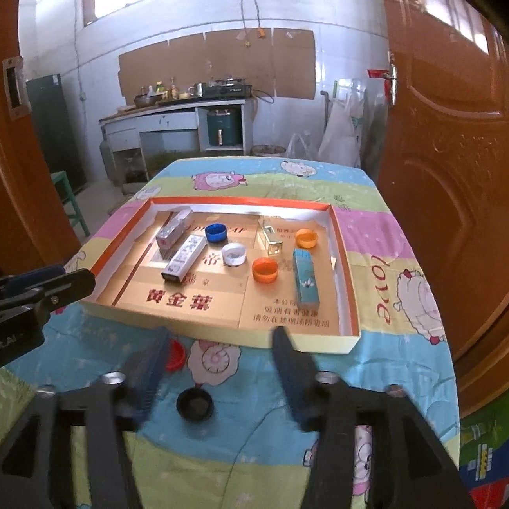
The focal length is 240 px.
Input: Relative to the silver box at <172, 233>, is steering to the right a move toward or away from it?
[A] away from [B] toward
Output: [A]
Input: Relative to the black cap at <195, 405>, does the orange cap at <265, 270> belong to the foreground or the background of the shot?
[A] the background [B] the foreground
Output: [A]
